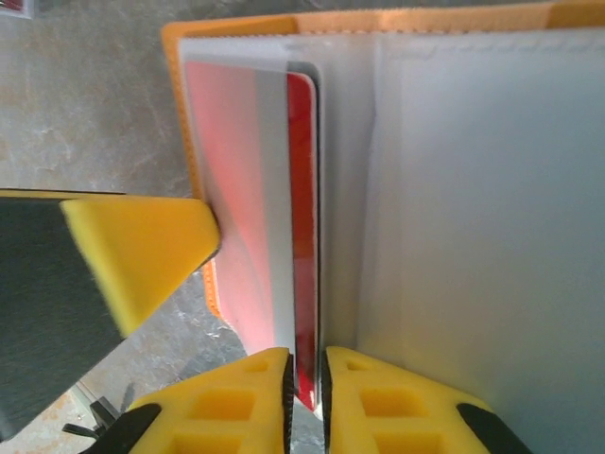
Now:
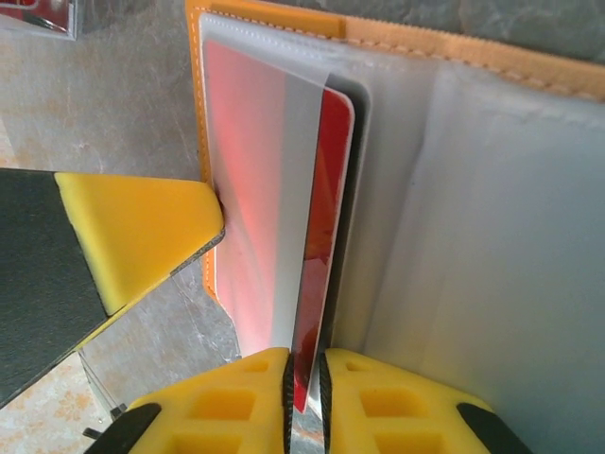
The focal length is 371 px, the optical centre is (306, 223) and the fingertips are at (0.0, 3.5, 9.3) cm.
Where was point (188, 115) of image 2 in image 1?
[160, 92]
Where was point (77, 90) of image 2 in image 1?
[36, 72]
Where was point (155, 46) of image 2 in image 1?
[121, 22]
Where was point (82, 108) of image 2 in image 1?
[43, 91]
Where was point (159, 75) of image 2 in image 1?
[127, 51]
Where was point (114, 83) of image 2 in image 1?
[78, 63]
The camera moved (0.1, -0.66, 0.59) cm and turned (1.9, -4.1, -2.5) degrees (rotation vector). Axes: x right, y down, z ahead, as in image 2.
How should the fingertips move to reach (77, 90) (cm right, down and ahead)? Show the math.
Match in image 1: (36, 72)
Lens distortion: small
With the camera's turn undone = (36, 72) rotated by (-1.9, 4.1, 2.5) degrees = (84, 82)
Parallax in y = 82 - 90 = -8 px, too small to triangulate
Depth by eye ~ 21.1 cm
Right of the camera ~ -13.2 cm
Down from the camera ~ -7.7 cm
Offset = (right, down, depth) - fingertips = (-13.2, -7.7, 21.1) - (0.0, 3.5, 9.3) = (-13.2, -11.2, 11.8) cm
Would the fingertips close on that exact spot? no
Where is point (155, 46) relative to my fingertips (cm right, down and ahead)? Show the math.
Match in image 1: (121, 22)
Lens distortion: small
With the camera's turn undone = (121, 22) rotated by (-1.9, 4.1, 2.5) degrees = (164, 37)
Parallax in x = 164 - 155 = 9 px, too small to triangulate
Depth by eye ~ 13.0 cm
Right of the camera = (x - centre x) * depth / focal length = (155 - 306) * 13.0 / 371 = -5.3 cm
Down from the camera = (y - centre y) * depth / focal length = (46 - 223) * 13.0 / 371 = -6.2 cm
Offset = (right, down, depth) - fingertips = (-5.3, -6.2, 13.0) - (0.0, 3.5, 9.3) = (-5.3, -9.7, 3.7) cm
Would the fingertips close on that exact spot? no
